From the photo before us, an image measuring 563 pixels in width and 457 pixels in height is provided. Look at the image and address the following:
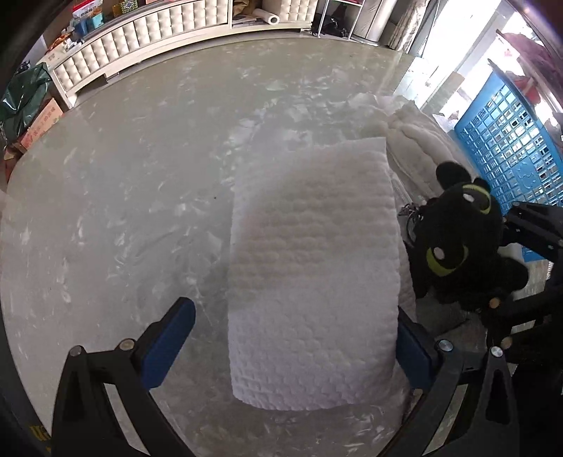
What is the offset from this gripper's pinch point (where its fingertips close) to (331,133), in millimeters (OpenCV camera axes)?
(37, -111, 16)

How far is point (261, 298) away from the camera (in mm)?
82

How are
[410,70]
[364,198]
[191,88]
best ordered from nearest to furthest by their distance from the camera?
[364,198] → [191,88] → [410,70]

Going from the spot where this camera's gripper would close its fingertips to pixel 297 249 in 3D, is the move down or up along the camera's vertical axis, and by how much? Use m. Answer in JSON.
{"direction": "up", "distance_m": 0.029}

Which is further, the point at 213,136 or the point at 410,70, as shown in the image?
the point at 410,70

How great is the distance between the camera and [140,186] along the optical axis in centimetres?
11.4

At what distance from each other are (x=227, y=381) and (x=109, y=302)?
8.1 cm

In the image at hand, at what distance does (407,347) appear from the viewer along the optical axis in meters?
0.068

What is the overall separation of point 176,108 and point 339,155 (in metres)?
0.139

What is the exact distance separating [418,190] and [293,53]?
0.201 m

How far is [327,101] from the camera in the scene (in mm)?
158

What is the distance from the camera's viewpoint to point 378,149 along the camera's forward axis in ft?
0.258

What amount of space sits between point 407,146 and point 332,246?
0.123 m

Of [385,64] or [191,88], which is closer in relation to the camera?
[191,88]

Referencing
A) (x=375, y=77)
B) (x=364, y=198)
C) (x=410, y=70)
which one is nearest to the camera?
(x=364, y=198)

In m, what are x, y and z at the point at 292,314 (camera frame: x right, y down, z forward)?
(0.004, 0.030, 0.078)

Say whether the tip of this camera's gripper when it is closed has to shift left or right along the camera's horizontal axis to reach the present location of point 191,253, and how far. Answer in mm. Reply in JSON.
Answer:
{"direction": "left", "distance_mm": 48}

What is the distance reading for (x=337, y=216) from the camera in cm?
8.0

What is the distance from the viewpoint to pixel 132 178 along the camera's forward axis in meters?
0.114

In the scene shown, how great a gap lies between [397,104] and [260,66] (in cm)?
13.6

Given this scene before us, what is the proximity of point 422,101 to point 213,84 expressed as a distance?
251mm

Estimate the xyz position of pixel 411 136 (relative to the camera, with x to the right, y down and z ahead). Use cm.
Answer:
(10.3, -7.8, 13.7)

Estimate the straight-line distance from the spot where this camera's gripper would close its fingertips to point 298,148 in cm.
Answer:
9.3

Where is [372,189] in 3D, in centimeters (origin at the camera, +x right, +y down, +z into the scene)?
(3.4, -1.7, 7.7)

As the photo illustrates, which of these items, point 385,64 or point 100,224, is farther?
point 385,64

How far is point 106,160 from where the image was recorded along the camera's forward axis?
0.377ft

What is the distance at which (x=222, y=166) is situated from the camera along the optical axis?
4.93 inches
